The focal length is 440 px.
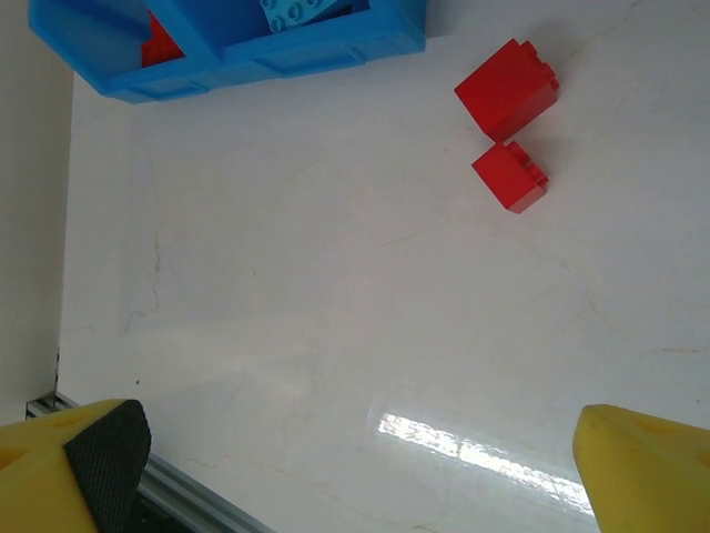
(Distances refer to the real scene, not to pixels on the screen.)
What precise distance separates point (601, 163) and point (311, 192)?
19.4cm

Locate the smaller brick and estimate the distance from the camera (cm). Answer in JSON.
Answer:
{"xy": [510, 177], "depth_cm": 22.5}

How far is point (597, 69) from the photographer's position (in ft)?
0.751

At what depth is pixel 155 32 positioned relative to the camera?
1.306 ft

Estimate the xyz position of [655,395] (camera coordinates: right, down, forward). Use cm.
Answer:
(15.3, 6.5, 21.8)

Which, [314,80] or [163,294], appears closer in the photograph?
[314,80]

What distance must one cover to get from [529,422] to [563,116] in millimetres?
174

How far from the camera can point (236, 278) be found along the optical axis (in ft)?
1.247

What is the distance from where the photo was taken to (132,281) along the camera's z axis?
46.9cm

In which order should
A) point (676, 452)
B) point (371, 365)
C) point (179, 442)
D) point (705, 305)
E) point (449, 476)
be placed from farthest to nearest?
1. point (179, 442)
2. point (371, 365)
3. point (449, 476)
4. point (705, 305)
5. point (676, 452)

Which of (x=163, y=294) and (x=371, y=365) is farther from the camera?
(x=163, y=294)

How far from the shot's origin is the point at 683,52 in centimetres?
20.9

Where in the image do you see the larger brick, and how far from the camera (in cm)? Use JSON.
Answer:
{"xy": [507, 90], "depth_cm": 22.4}

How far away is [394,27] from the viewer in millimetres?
230

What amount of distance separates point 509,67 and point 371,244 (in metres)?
0.138

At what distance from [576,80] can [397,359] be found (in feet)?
0.647

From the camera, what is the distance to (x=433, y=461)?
0.284m

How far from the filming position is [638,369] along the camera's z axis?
221 millimetres

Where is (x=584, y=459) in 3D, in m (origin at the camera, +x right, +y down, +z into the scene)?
(0.048, 0.040, 0.090)
